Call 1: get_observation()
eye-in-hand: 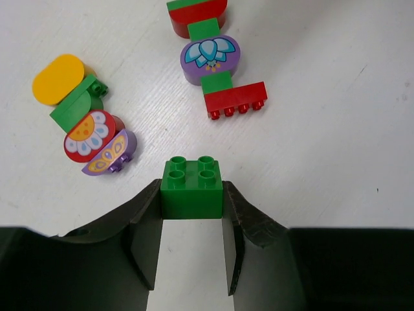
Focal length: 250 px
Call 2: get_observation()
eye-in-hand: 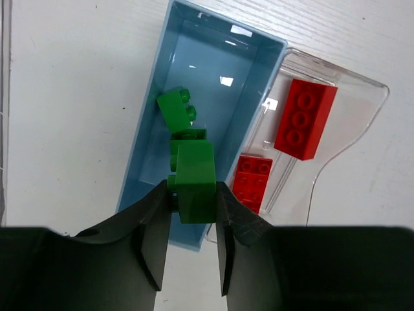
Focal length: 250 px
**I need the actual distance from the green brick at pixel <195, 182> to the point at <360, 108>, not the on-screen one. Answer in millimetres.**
199

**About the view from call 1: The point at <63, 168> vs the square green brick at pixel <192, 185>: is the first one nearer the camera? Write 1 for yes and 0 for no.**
0

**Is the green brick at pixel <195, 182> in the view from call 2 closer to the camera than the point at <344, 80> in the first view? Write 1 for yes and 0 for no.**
1

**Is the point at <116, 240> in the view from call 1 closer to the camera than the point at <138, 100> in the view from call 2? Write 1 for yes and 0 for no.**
1

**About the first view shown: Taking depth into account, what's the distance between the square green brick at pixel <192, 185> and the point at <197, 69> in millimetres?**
173

